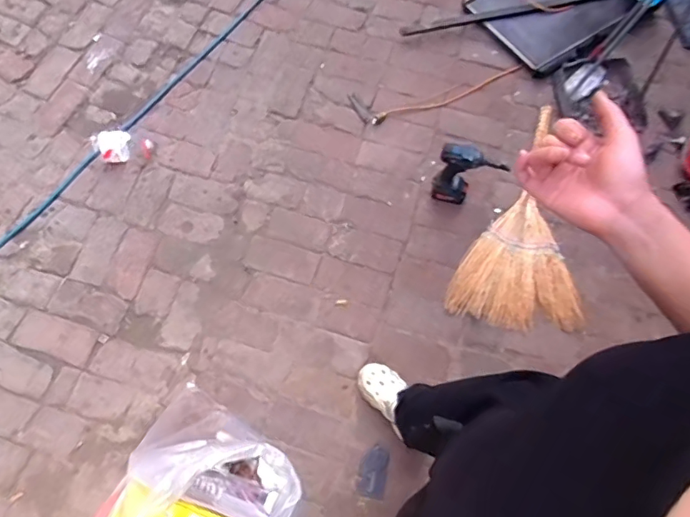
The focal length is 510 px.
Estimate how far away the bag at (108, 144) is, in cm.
170.4
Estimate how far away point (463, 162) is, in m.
1.574
